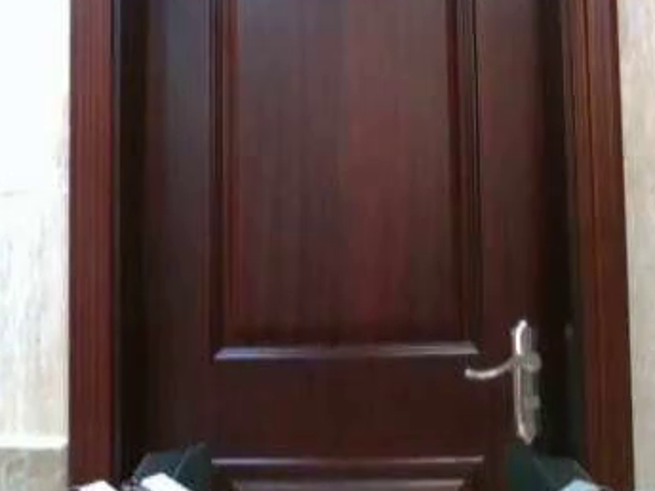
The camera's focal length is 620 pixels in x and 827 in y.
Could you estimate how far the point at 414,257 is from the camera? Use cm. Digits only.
98.7
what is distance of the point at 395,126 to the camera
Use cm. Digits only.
100.4
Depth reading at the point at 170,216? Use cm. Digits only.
100.6
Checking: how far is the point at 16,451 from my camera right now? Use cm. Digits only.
88.8
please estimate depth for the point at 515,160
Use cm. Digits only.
98.8
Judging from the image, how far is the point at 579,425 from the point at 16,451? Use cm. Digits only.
80.0
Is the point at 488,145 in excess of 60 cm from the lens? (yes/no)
Yes
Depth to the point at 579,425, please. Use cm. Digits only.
87.3
